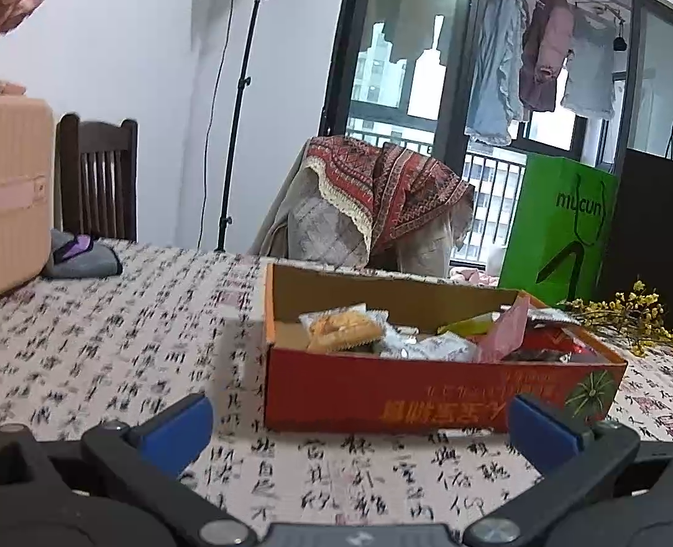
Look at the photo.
<question>Not the pixel distance, the real one: how far is the point at (661,321) from the point at (440,308) (m)?</question>
<answer>0.48</answer>
<question>Tell me the distance between the point at (335,89) and the point at (482,119). (Unit: m)</question>
<answer>1.08</answer>
<question>How far away from the viewer does the point at (221,110) sit (m)?</question>
<answer>1.81</answer>
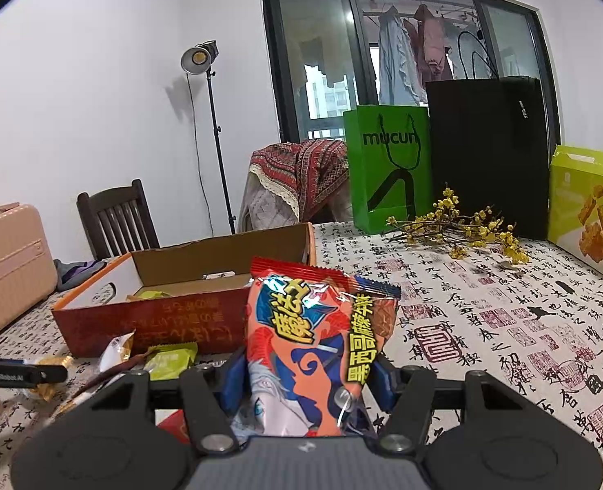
<question>Not the pixel distance, the real one: how far is the point at (106,220) from the point at (399,43) (m)?</question>
<answer>2.60</answer>
<question>Tell me the distance between the point at (299,370) and the point at (85,313). (Unit: m)</question>
<answer>0.29</answer>
<question>How far away from the viewer does the point at (141,356) sit (m)?</question>
<answer>0.26</answer>
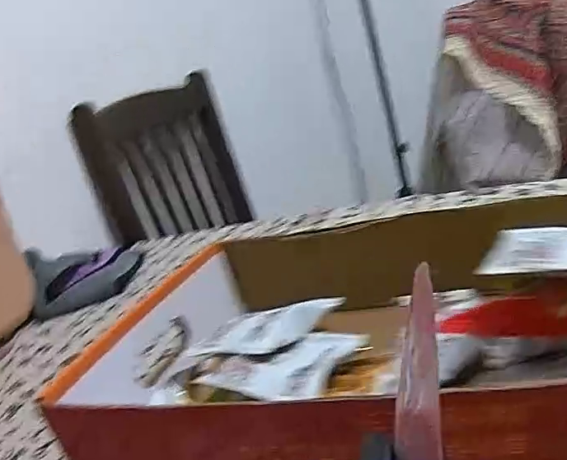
<question>Not the pixel distance, the real one: how far is the point at (430,415) from the point at (178,166) (m)?</question>
<answer>1.16</answer>
<question>Tell me the distance between the point at (23,395) and the point at (515,355). (Unit: m)</question>
<answer>0.42</answer>
<question>How far away from the viewer does the point at (449,120) sit (m)?</question>
<answer>1.21</answer>
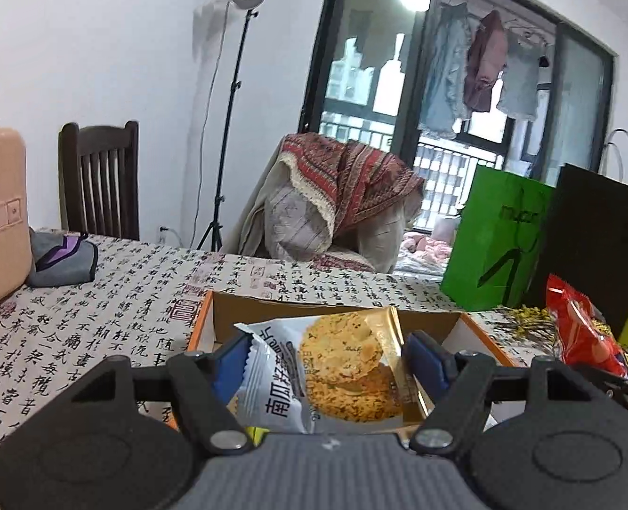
<question>Not the pixel distance, the real one: how far is the point at (597,379) from the point at (299,123) (m)?</question>
<answer>1.89</answer>
<question>Tell me the distance between the point at (228,319) and the point at (80,330). (Unit: m)</question>
<answer>0.20</answer>
<question>How far away from the viewer does the point at (392,144) sit (m)?</question>
<answer>2.05</answer>
